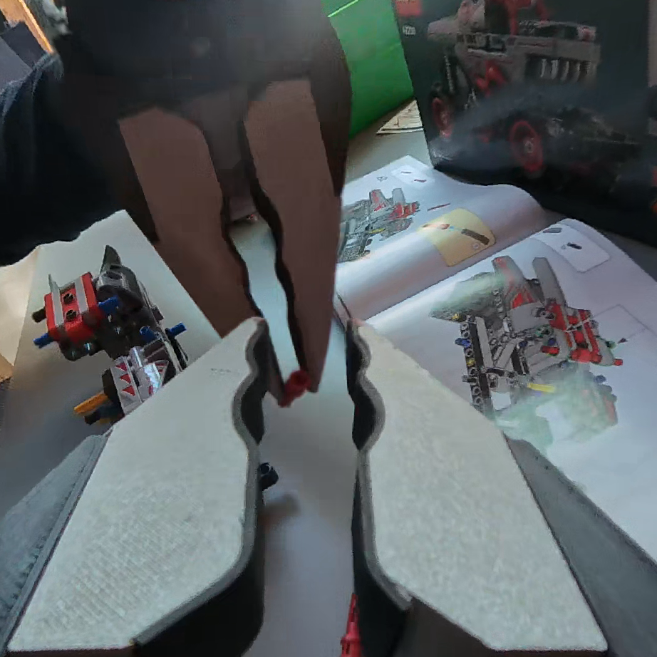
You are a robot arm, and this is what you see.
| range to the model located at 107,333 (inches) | 10.4 |
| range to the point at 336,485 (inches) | 9.4 |
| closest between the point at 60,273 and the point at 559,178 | point at 559,178 |
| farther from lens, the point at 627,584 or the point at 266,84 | point at 266,84 |
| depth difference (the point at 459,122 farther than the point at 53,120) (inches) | 2.3 |
